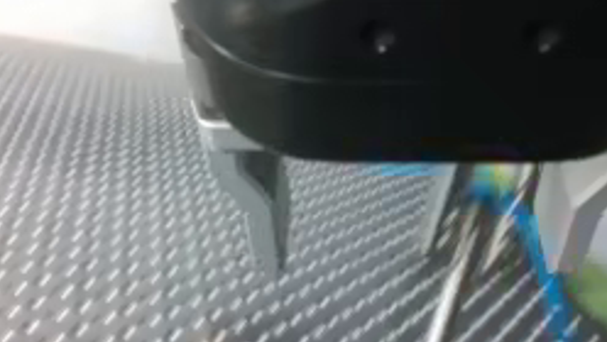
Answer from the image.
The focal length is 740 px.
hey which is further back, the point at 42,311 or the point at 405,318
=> Out of the point at 42,311 and the point at 405,318, the one further from the camera is the point at 405,318.
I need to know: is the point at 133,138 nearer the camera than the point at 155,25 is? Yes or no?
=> Yes
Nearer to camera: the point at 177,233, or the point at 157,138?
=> Measured from the camera, the closer of the point at 177,233 and the point at 157,138 is the point at 177,233.
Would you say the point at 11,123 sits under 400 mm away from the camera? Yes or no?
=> No
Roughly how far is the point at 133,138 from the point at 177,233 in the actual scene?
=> In the real scene, the point at 133,138 and the point at 177,233 are separated by 161 mm, point to point.
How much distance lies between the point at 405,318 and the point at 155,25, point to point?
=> Between the point at 405,318 and the point at 155,25, the distance is 960 mm.
